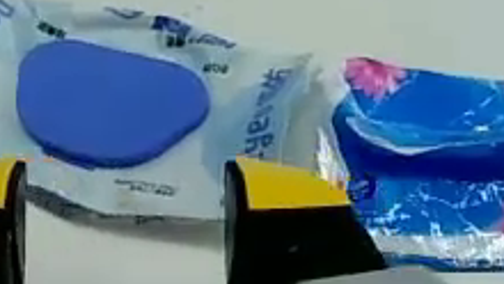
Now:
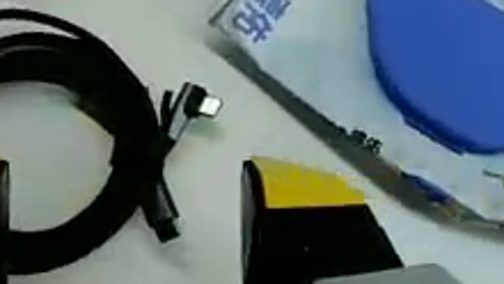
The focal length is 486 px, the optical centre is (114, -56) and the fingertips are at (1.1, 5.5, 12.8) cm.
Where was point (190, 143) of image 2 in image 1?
out of view
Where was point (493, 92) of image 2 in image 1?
[129, 119]
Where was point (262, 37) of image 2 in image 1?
out of view
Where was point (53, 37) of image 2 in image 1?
out of view
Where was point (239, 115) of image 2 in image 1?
out of view
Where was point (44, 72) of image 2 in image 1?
out of view
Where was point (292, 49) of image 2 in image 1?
out of view
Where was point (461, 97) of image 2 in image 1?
[96, 129]
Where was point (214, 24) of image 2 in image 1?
out of view
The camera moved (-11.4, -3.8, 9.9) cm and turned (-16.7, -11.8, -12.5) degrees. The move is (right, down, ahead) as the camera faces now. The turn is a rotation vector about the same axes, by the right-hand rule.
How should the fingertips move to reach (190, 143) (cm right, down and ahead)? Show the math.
Same point in image 1: out of view, so can't triangulate
Depth ≈ 17.4 cm
Right of the camera ≈ 2.9 cm
Down from the camera ≈ 7.7 cm
Offset = (right, down, depth) - fingertips = (2.9, 7.7, 17.4) - (1.1, 5.5, 12.8) = (1.8, 2.2, 4.6) cm
Is that point where the fingertips would close? no
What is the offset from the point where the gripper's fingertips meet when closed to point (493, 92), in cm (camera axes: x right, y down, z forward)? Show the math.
Same point in image 1: (129, 119)
Lens distortion: too large to triangulate
Depth ≈ 14.7 cm
Right of the camera ≈ 15.6 cm
Down from the camera ≈ 6.1 cm
Offset = (right, down, depth) - fingertips = (15.6, 6.1, 14.7) - (1.1, 5.5, 12.8) = (14.5, 0.6, 1.9) cm
Is that point where the fingertips would close? no
